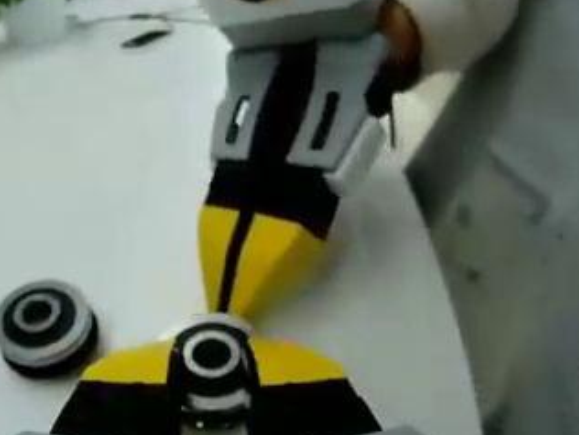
point column 491, row 8 further than 46 centimetres from cam
Reply YES or NO. NO
Point column 314, row 85 and point column 510, row 120: how much farther off is the second one? 6.6 centimetres
At what distance from the camera does point column 33, row 375 appear? 11.6 centimetres
Work out which of point column 13, row 428 and point column 92, row 362 is closer to the camera. point column 13, row 428
How far into the scene is point column 240, row 314, counting from the camera? 14.5 centimetres
What's the as-the-crow-flies distance from point column 240, row 314 to point column 510, row 120? 20.7 centimetres
